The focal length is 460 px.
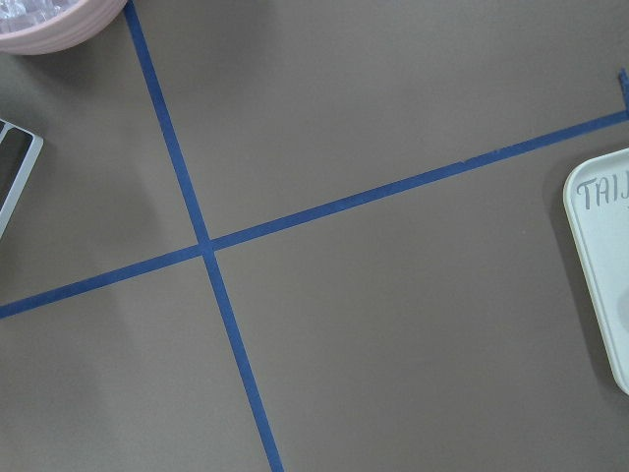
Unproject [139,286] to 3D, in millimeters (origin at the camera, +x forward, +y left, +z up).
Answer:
(384, 148, -40)

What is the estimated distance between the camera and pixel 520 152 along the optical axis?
405mm

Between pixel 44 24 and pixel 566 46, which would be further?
pixel 566 46

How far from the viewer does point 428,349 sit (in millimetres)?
400

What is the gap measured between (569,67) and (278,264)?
314 millimetres

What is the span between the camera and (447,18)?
40.2 centimetres

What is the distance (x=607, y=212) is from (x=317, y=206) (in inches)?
10.20

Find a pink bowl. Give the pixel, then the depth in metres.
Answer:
(49,24), 0.310 metres

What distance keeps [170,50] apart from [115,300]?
0.216 metres

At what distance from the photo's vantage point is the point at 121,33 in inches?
15.12

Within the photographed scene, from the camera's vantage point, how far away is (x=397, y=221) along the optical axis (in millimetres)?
398

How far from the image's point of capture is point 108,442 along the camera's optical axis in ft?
1.255

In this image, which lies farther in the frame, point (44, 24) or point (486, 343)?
point (486, 343)

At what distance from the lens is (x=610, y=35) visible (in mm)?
411

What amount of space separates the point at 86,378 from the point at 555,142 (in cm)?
45.3

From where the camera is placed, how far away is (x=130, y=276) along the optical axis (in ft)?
1.258

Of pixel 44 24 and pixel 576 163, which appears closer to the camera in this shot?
pixel 44 24

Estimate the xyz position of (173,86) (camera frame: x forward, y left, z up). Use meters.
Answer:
(0.387, 0.120, 0.129)
